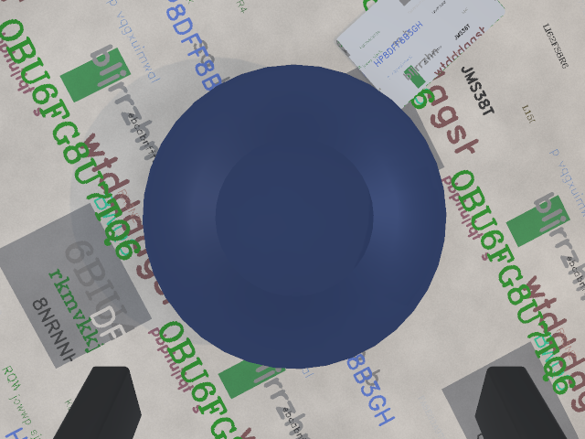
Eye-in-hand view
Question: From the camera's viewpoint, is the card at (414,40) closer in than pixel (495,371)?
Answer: No

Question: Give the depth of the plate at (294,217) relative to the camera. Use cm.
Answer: Roughly 24.1 cm

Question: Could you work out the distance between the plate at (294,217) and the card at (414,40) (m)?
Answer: Roughly 0.121 m

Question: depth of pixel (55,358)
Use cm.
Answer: Roughly 24.0 cm

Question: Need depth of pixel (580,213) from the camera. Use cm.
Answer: Roughly 25.3 cm

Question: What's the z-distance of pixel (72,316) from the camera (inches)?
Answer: Roughly 9.5 in

